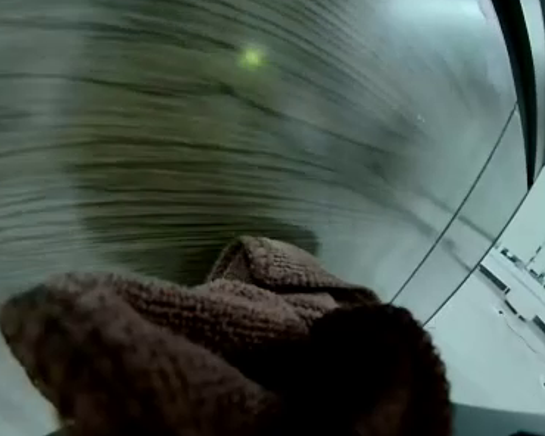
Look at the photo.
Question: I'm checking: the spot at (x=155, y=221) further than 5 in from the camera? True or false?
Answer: False

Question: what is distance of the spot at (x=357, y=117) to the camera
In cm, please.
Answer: 7.2 cm from the camera.

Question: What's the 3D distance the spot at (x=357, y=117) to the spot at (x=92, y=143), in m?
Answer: Estimated: 0.075 m.

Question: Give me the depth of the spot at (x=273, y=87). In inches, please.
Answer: Looks like 2.2 in.

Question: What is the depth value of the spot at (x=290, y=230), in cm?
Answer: About 9.9 cm from the camera.

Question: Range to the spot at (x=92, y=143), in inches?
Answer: I'd estimate 1.7 in.

